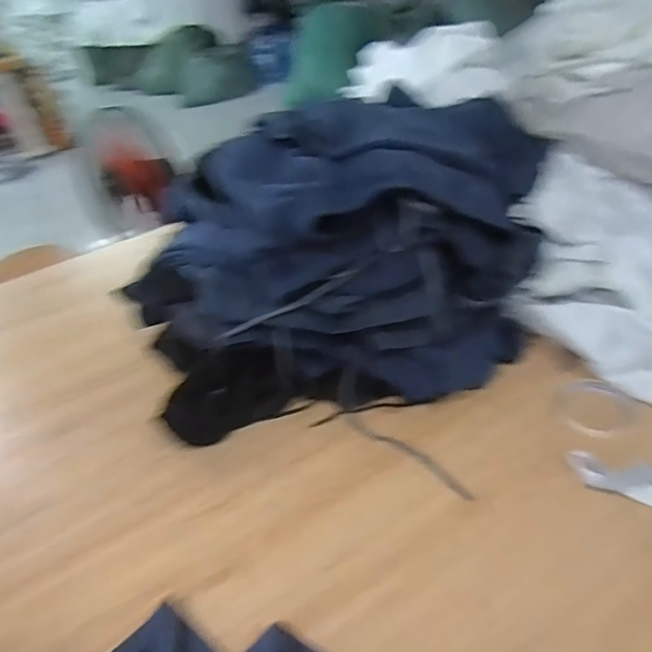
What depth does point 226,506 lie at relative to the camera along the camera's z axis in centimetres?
59.3

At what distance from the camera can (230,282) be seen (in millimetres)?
630

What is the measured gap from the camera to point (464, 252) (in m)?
0.596

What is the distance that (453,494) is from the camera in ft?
1.820

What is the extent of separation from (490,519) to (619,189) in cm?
57.4

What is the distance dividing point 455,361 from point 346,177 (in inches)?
10.74

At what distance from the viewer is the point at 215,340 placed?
62.7cm

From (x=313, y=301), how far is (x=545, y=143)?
0.514 meters

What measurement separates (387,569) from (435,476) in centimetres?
12.4

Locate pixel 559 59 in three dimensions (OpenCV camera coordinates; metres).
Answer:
(0.489, -0.559, 1.017)

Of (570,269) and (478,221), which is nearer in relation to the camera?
(478,221)

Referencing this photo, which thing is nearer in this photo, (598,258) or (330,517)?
(330,517)

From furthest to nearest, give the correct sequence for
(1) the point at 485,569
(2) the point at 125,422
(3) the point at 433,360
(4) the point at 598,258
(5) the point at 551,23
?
(5) the point at 551,23, (2) the point at 125,422, (4) the point at 598,258, (3) the point at 433,360, (1) the point at 485,569

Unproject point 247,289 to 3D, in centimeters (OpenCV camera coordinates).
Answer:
(-10.0, -4.7, 62.8)

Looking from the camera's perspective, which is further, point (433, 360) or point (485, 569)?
point (433, 360)

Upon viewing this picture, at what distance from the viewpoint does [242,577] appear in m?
0.519

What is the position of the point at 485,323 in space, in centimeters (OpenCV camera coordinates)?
(21.7, -0.3, 66.1)

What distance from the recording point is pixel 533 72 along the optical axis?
105.3 centimetres

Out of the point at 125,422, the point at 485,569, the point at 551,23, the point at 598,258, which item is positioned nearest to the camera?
the point at 485,569

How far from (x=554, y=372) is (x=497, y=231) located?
0.211 meters

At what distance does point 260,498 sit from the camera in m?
0.596

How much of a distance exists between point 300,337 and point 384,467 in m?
0.190

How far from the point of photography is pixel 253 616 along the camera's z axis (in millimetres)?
482
